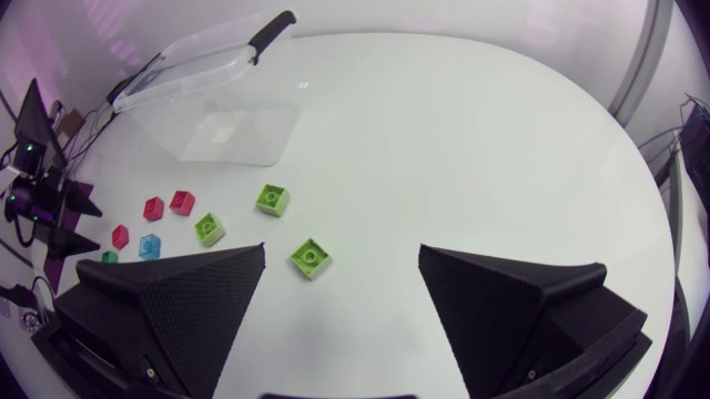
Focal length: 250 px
**Tell me the distance from the viewpoint to the lime brick at column 310, row 257. Use metres. Leave out the unit.**
0.265

**Check which of pixel column 405, row 37 and pixel column 263, row 191 is farther from the camera.**
pixel column 405, row 37

**Which is nearest the camera out of pixel column 279, row 188 and pixel column 186, row 152?**
pixel column 279, row 188

